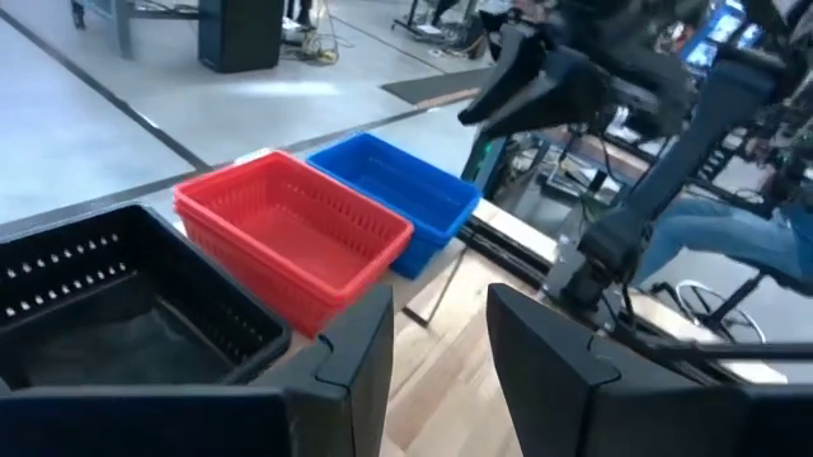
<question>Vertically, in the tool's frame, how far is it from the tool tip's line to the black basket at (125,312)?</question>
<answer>9.2 cm down</answer>
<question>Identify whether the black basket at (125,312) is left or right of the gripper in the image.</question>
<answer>left</answer>
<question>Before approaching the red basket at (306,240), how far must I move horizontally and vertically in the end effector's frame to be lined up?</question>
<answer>11.0 cm to the left / 8.7 cm down</answer>
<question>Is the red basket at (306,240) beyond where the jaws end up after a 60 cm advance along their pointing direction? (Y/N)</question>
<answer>N</answer>
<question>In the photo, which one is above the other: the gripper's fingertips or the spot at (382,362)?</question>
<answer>the gripper's fingertips</answer>
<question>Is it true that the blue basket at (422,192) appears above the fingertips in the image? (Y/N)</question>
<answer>Y</answer>
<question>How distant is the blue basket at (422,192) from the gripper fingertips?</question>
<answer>37.3 cm</answer>
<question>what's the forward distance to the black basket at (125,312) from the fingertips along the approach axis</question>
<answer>14.6 cm</answer>
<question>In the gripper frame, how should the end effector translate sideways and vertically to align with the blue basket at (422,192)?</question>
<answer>0.3 cm to the right / 6.4 cm down</answer>
